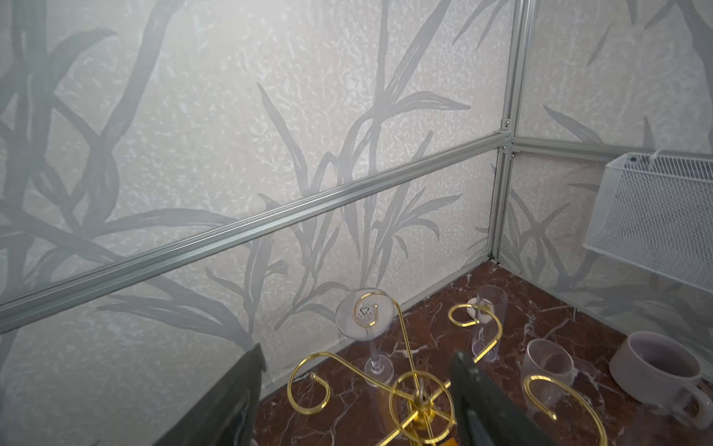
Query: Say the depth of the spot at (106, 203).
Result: 14.2 inches
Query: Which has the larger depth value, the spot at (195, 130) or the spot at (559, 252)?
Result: the spot at (559, 252)
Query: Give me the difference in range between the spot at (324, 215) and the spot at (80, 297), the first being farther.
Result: 7.8 inches
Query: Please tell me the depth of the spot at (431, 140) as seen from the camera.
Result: 24.6 inches
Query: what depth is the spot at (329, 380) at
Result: 23.1 inches
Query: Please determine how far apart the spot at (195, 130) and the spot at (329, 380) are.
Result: 21.8 inches
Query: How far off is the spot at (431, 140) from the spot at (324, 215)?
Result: 12.7 inches
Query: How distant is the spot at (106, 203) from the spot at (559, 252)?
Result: 40.4 inches
